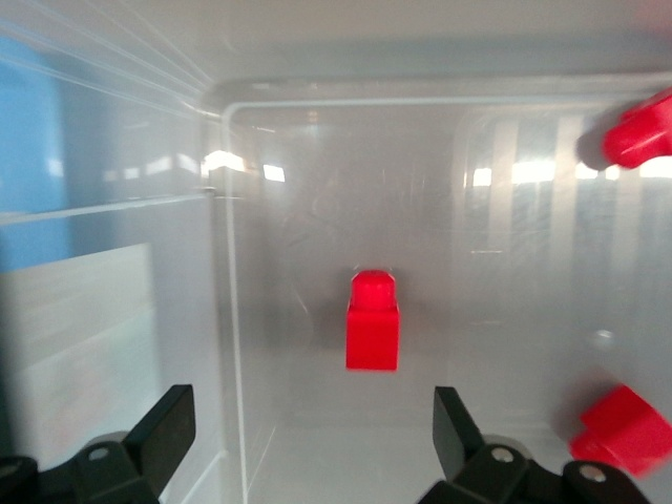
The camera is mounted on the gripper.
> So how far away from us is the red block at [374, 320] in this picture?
The red block at [374, 320] is at a depth of 23.3 cm.
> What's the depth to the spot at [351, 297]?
The depth of the spot at [351, 297] is 24.7 cm.
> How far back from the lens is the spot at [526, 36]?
From the lens, the spot at [526, 36] is about 23.0 cm away.
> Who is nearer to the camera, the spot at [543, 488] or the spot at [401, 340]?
Comparing the spot at [543, 488] with the spot at [401, 340], the nearer to the camera is the spot at [543, 488].
